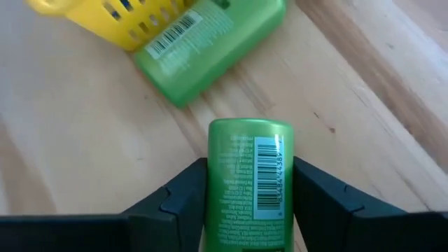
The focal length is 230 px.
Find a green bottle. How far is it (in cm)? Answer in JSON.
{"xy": [250, 143], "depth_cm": 8.3}
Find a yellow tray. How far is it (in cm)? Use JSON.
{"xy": [127, 21], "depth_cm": 11.1}
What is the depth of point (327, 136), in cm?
11.8
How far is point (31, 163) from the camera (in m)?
0.133
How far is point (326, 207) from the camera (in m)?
0.069
